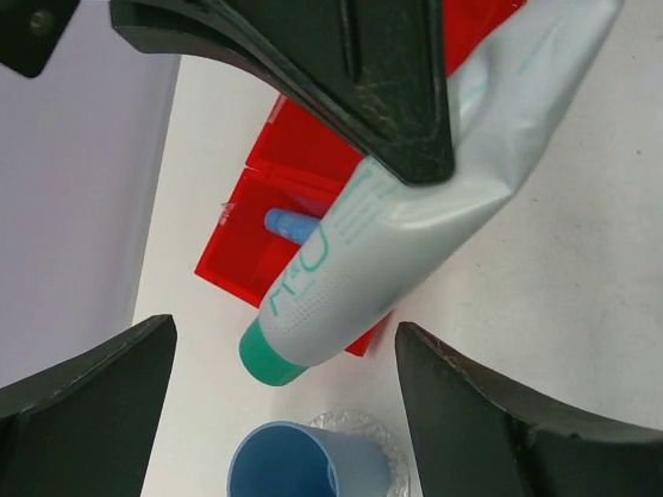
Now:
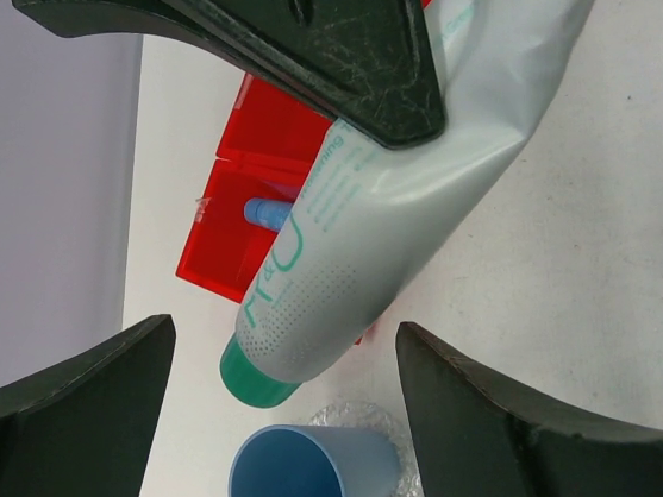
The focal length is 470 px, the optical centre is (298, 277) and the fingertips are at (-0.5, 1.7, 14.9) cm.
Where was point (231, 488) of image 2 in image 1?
[232, 476]
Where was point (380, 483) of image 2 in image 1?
[370, 490]
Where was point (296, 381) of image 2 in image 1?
[306, 364]
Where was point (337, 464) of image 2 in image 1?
[334, 463]
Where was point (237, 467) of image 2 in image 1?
[239, 458]
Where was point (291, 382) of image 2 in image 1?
[301, 364]
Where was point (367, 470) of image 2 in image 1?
[359, 475]
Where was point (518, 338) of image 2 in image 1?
[514, 365]
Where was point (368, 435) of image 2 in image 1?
[362, 444]
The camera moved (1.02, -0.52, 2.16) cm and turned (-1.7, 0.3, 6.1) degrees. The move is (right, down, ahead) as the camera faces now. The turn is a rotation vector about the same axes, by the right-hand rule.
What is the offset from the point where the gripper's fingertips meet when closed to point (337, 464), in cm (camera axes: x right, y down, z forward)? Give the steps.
Match in image 1: (334, 463)
Lens distortion: small
With the camera's turn undone = (334, 463) rotated by (1.7, -0.3, -6.1) degrees = (350, 442)
Shift in y = 442 - 464 = -22 px
Pixels from centre = 442 - 277 = 165 px
Depth = (focal length × move down - pixels from centre × move ahead) / shift = (470 × (-0.52) - 165 × 2.16) / (-22) = (-244.4 - 356.4) / (-22) = -600.8 / (-22) = 27.3 cm
Right of the camera = (x - centre x) × depth / focal length = (337 - 298) × 27.3 / 470 = 2.3 cm
Down from the camera = (y - centre y) × depth / focal length = (464 - 277) × 27.3 / 470 = 10.9 cm
Offset = (right, down, depth) - fingertips = (2.3, 10.9, 27.3) - (-0.5, 1.7, 14.9) = (2.8, 9.2, 12.4) cm
Between the fingers? no
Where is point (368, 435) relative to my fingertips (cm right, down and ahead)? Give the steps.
Match in image 1: (362, 444)
Lens distortion: small, but there's too little parallax to triangulate reliably
Depth ≈ 36.5 cm
Right of the camera = (x - centre x) × depth / focal length = (368 - 298) × 36.5 / 470 = 5.4 cm
Down from the camera = (y - centre y) × depth / focal length = (435 - 277) × 36.5 / 470 = 12.3 cm
Offset = (right, down, depth) - fingertips = (5.4, 12.3, 36.5) - (-0.5, 1.7, 14.9) = (5.9, 10.6, 21.6) cm
Between the fingers? no
